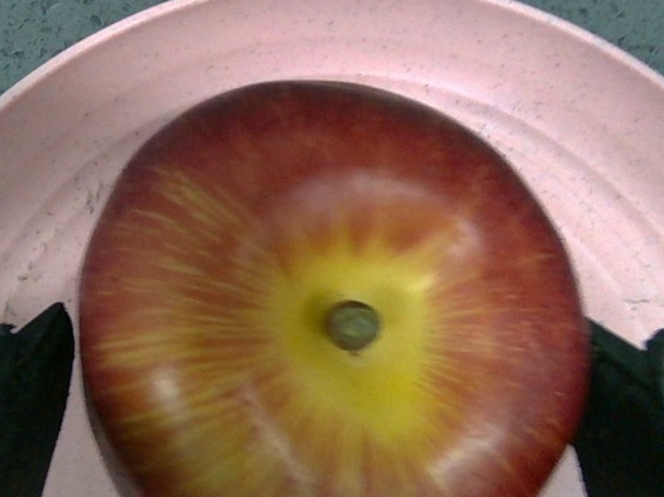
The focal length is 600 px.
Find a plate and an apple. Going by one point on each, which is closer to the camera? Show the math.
Plate: pixel (367, 29), depth ≈ 14.1 cm
Apple: pixel (337, 328), depth ≈ 6.9 cm
Depths: 6.9 < 14.1
Closer: apple
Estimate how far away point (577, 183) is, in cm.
14.7
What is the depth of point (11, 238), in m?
0.13
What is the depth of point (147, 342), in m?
0.07
